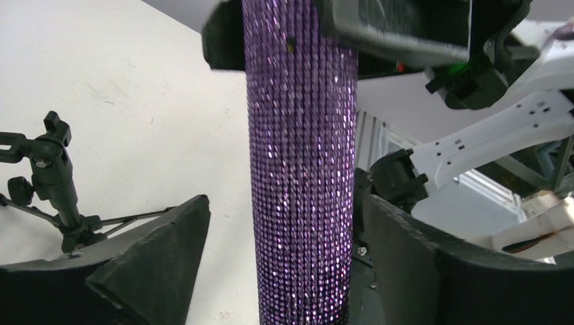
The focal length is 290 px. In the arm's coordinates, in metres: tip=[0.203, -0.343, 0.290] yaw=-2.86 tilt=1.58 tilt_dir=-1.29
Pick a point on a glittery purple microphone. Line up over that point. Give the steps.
Glittery purple microphone: pixel (302, 70)
Spot straight below the gripper: (195, 320)
Error right in the picture ~ -0.026 m, after correcting for the viewing angle (in raw pixels, the point is right of the landing spot)
Error up in the picture ~ -0.005 m, after correcting for the viewing angle (in raw pixels, the point is above the landing spot)
Picture right, in the arm's axes = (cos(yaw), sin(yaw)) = (cos(-2.86), sin(-2.86)) = (-0.961, -0.278)
Picture up, in the arm's axes = (-sin(yaw), cos(yaw)) = (0.278, -0.961)
Move = error right * picture right + error up * picture up = -0.026 * (-0.961, -0.278) + (-0.005) * (0.278, -0.961) = (0.024, 0.012) m
New position = tip + move = (0.203, -0.343) + (0.024, 0.012) = (0.227, -0.331) m
Distance to move = sqrt(0.024**2 + 0.012**2) = 0.027 m
Already lined up (within 0.02 m)? 0.027 >= 0.02, so no
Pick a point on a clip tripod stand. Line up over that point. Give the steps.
Clip tripod stand: pixel (42, 149)
Spot straight below the gripper: (195, 320)
Error right in the picture ~ -0.141 m
Error up in the picture ~ 0.046 m
Picture right, in the arm's axes = (cos(yaw), sin(yaw)) = (cos(-2.86), sin(-2.86)) = (-0.961, -0.278)
Picture up, in the arm's axes = (-sin(yaw), cos(yaw)) = (0.278, -0.961)
Move = error right * picture right + error up * picture up = -0.141 * (-0.961, -0.278) + 0.046 * (0.278, -0.961) = (0.148, -0.005) m
New position = tip + move = (0.203, -0.343) + (0.148, -0.005) = (0.351, -0.348) m
Distance to move = sqrt(0.148**2 + (-0.005)**2) = 0.148 m
Already lined up (within 0.02 m)? 0.148 >= 0.02, so no
